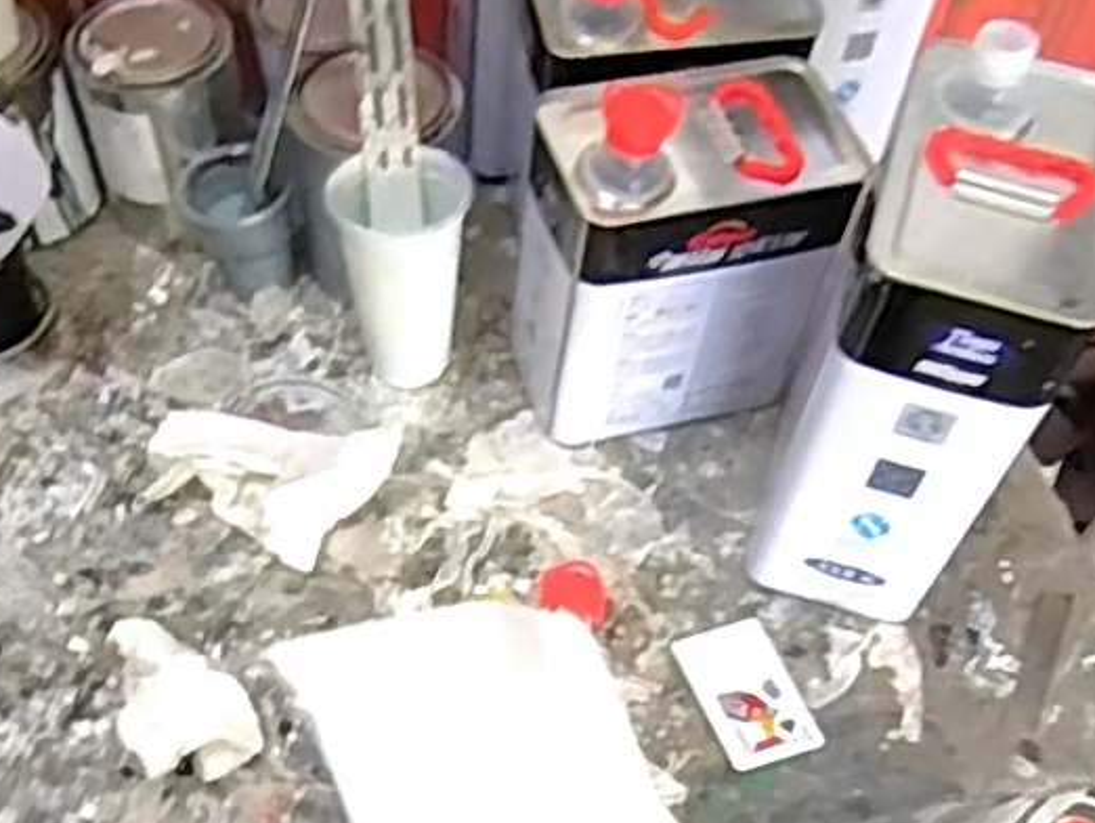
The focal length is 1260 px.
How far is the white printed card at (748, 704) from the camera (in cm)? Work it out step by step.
Edge pixels: (712, 628), (783, 761)
Actual span ~ 8.7 cm
Apparent span = sqrt((783 - 712)**2 + (761 - 628)**2) = 151 px
Depth = focal length * actual span / apparent span = 1260 * 8.7 / 151 = 72.6 cm
